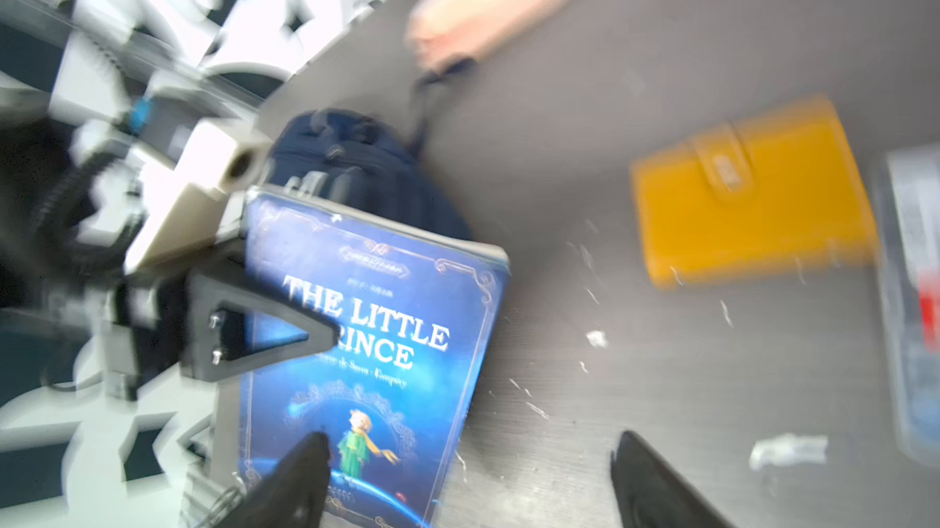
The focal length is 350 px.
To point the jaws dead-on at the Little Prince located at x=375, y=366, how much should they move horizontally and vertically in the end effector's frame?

To center the Little Prince located at x=375, y=366 on the tool axis, the gripper moves 0.057 m left and 0.058 m down.

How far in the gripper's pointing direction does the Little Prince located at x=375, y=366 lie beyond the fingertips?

0.087 m or so.

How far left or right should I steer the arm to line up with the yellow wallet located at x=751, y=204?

0.155 m right to line up with the yellow wallet located at x=751, y=204.

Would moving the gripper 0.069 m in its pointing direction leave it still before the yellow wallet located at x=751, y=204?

Yep

